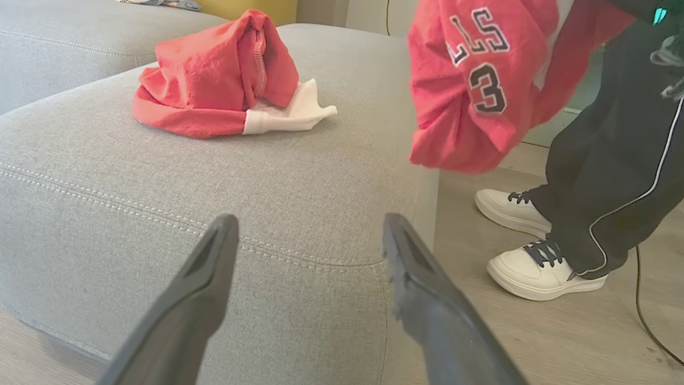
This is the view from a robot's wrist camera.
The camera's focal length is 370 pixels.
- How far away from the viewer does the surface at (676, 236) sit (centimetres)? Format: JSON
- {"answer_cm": 111.9}
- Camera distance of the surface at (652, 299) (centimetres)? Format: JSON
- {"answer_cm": 86.7}
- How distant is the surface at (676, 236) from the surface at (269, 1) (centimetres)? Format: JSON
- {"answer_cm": 145.8}
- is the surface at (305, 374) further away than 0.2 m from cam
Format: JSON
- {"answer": true}
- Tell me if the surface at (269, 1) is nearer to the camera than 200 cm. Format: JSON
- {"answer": true}
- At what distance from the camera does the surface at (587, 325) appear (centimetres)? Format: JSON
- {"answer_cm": 77.1}
